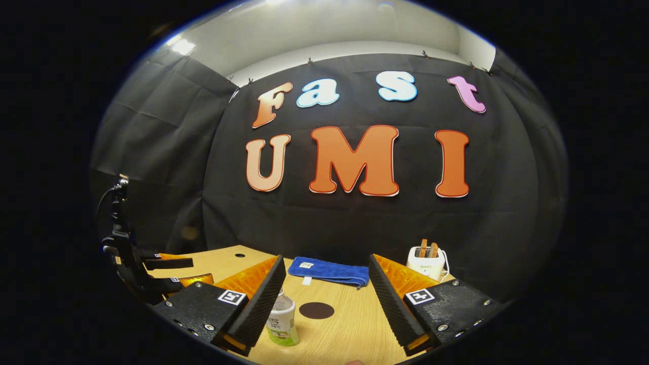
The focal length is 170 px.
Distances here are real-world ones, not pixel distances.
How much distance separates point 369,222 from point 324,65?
1136 mm

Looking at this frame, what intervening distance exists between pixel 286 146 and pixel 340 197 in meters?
0.386

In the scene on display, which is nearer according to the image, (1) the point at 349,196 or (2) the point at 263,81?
(1) the point at 349,196

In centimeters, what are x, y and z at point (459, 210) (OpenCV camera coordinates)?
(52.6, 10.6, 47.6)

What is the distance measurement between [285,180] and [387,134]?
50.7 centimetres

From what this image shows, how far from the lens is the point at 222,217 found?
0.879 metres

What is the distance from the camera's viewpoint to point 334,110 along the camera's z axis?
0.710 metres

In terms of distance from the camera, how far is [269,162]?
2.591ft

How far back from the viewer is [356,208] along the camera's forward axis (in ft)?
2.054

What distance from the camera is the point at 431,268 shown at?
333 mm

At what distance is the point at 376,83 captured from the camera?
2.170ft

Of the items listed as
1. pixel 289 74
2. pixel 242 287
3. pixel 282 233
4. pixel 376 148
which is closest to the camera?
pixel 242 287

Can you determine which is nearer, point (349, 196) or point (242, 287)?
point (242, 287)

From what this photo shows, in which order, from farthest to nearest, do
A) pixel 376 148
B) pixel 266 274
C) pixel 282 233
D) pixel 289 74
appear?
pixel 289 74 > pixel 282 233 > pixel 376 148 > pixel 266 274

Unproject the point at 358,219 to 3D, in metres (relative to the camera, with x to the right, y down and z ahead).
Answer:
(0.130, 0.144, 0.621)

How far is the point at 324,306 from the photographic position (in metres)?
0.343

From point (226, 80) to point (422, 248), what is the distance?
1.999m

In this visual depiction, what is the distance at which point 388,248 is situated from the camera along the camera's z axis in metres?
0.577

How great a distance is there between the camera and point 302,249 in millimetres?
700

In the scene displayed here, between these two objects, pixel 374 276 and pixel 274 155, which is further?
pixel 274 155

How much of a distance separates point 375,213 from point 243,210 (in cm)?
69.6

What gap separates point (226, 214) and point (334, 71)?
3.994 feet

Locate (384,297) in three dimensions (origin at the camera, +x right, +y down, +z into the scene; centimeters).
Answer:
(4.0, 8.7, 8.2)
